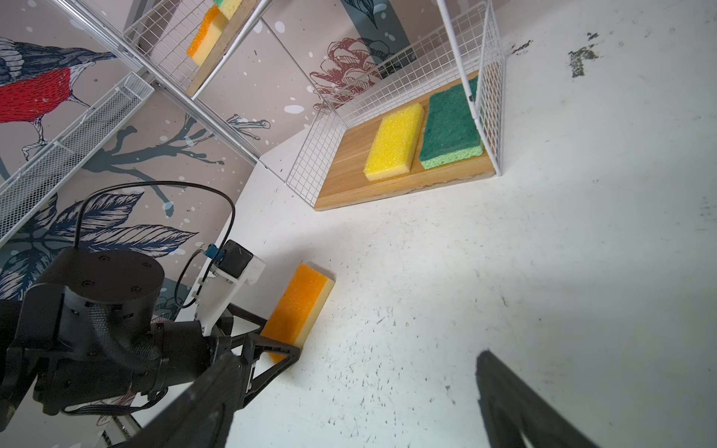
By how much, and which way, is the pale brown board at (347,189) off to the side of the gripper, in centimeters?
left 1.2 centimeters

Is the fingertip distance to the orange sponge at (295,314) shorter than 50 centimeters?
yes

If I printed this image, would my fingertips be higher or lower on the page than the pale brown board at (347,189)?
lower

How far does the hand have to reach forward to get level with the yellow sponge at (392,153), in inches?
11.4 inches

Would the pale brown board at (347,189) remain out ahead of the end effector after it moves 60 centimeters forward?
no

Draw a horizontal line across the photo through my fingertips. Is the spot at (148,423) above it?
no

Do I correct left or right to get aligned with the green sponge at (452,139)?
right

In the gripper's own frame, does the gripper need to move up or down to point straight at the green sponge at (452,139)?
up

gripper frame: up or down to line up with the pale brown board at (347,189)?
down

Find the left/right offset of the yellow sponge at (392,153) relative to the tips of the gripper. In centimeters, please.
right 5.2 centimeters

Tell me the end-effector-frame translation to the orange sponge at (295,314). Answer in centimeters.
left 8.1 centimeters, down 17.0 centimeters and forward 18.7 centimeters

